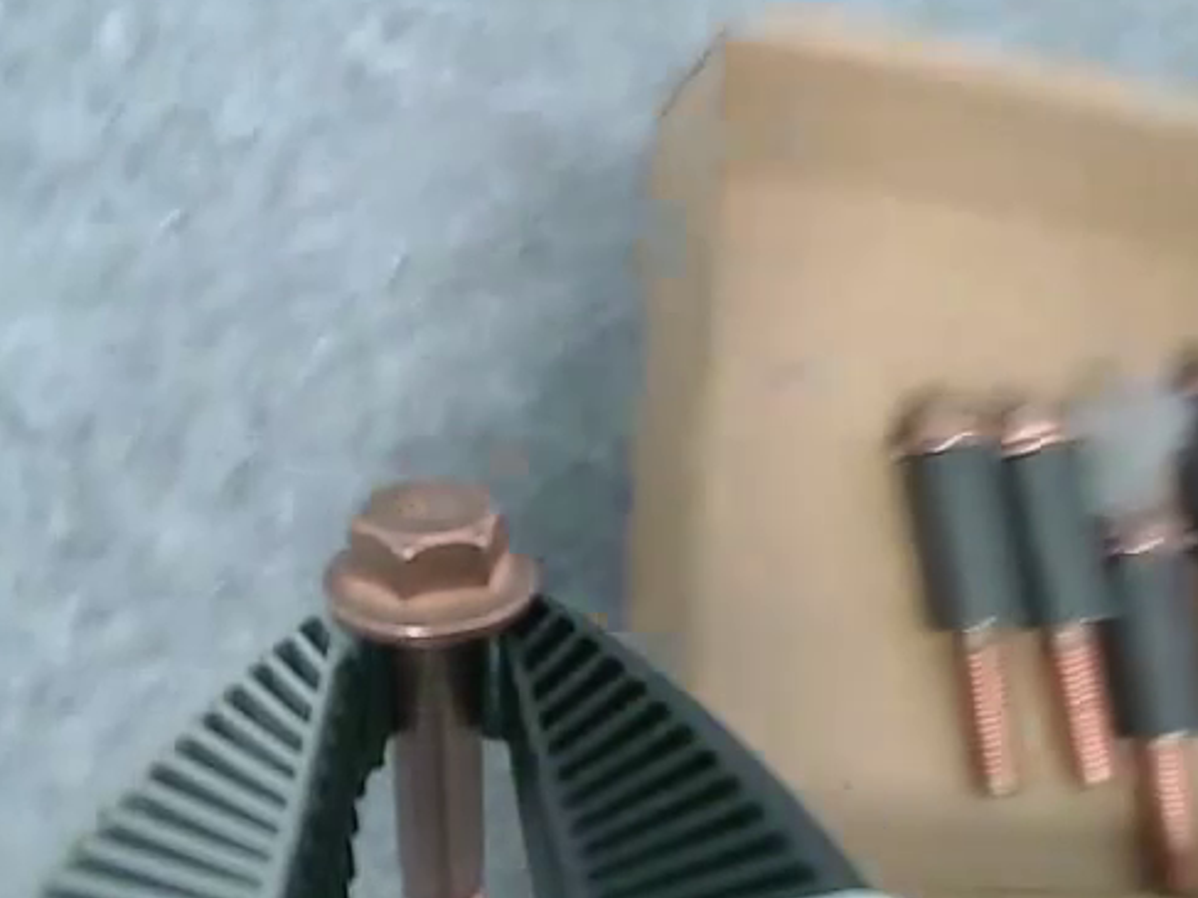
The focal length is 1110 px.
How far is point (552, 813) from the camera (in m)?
0.092
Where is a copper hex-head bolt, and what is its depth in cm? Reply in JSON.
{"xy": [948, 449], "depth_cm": 20.6}
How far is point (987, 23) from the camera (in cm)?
25.9
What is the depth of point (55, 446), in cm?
19.2
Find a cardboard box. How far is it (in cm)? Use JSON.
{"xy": [891, 215], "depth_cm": 23.4}
